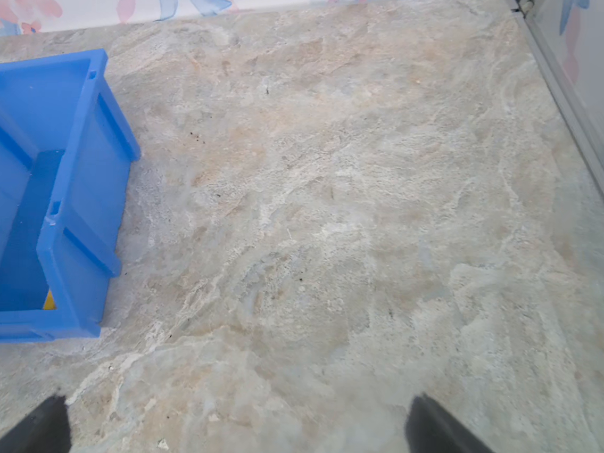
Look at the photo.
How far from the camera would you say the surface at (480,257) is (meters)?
0.345 m

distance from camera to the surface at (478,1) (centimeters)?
51.2 cm

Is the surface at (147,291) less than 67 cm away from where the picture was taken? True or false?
true

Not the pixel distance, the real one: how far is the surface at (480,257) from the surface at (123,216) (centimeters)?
34.5 cm

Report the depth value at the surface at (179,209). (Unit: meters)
0.360 m

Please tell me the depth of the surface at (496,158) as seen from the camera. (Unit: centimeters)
39.3 cm

